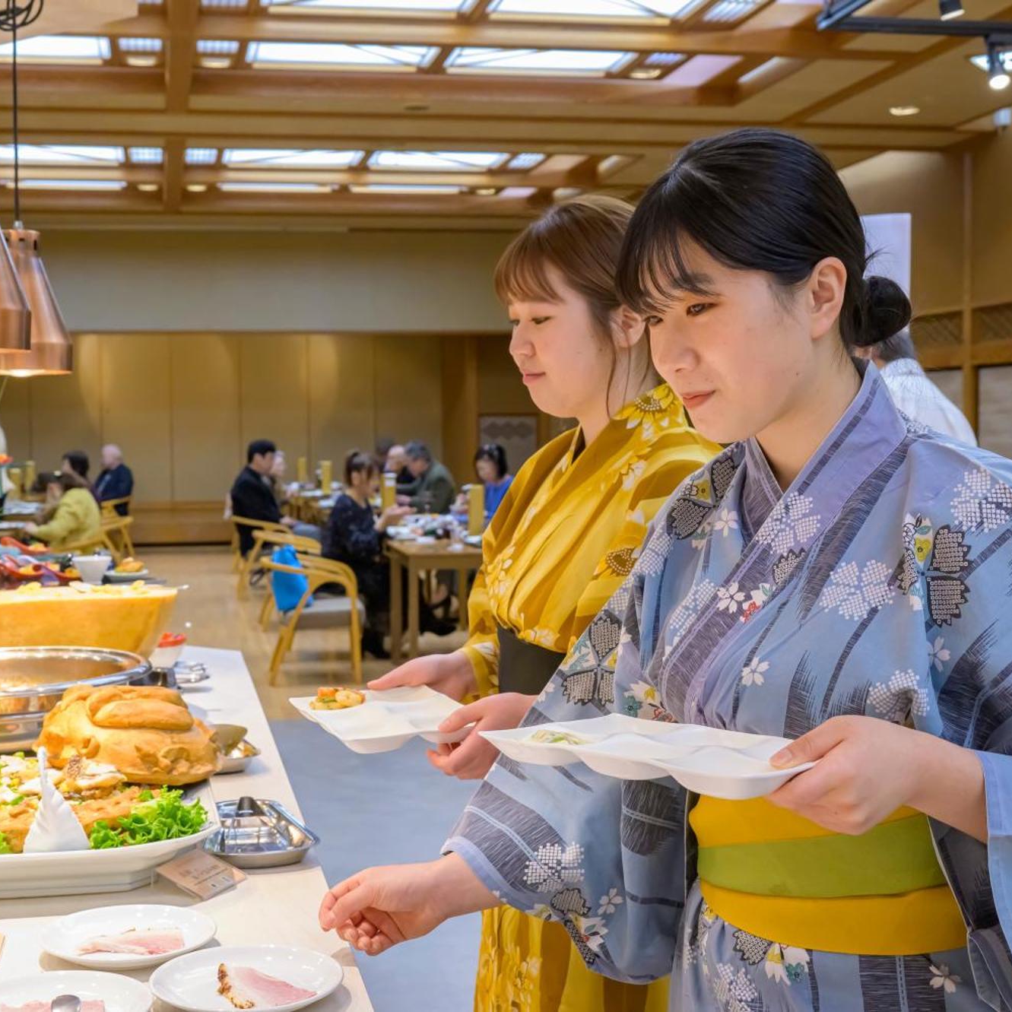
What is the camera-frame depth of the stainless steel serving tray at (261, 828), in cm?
180.2
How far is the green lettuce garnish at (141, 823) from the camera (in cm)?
167.4
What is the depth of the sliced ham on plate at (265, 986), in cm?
129.5
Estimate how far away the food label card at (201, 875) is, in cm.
165.2
